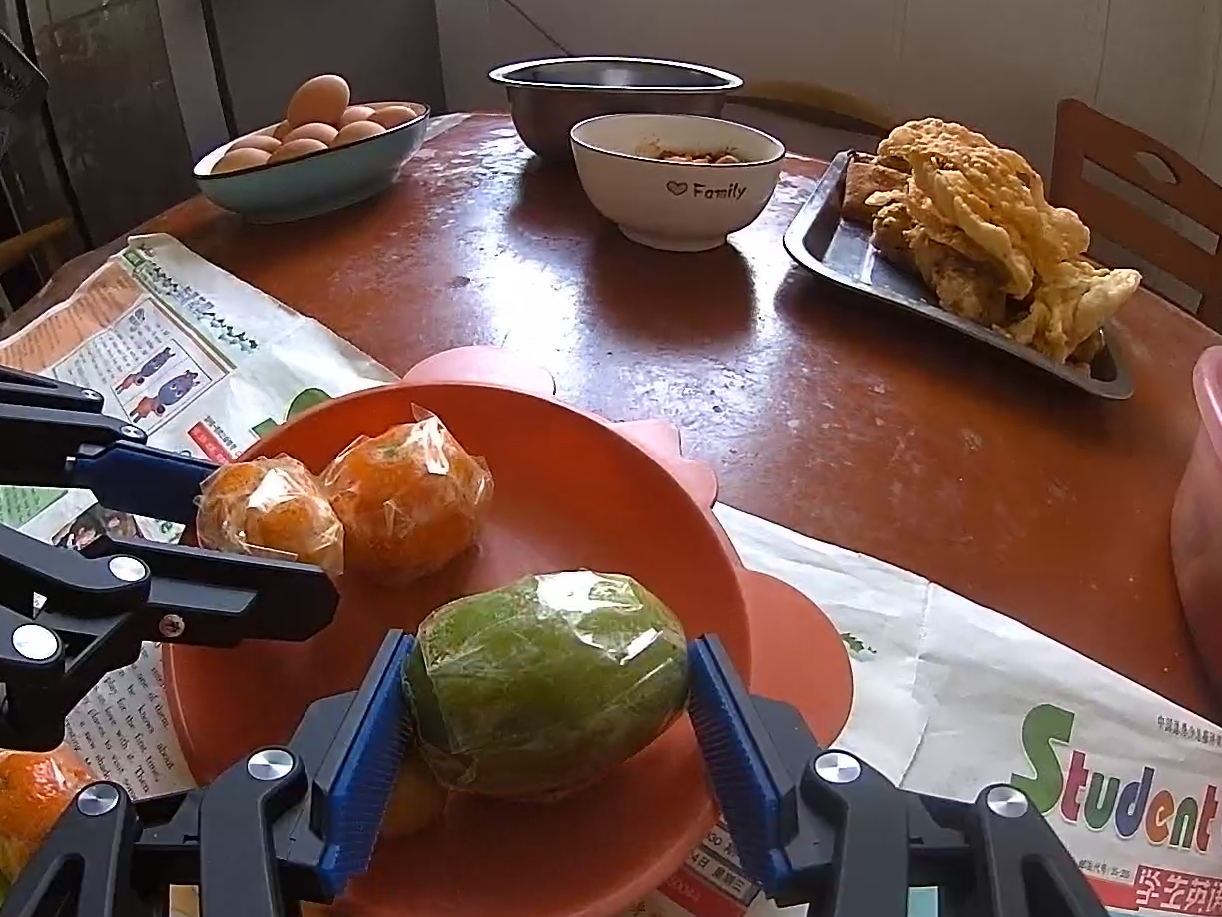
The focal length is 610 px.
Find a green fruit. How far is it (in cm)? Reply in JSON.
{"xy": [539, 682], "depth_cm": 9.6}
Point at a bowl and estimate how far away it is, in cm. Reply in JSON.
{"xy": [661, 204], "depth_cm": 26.5}
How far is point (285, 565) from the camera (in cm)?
11.7
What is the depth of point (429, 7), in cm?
88.5
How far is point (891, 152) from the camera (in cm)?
26.9
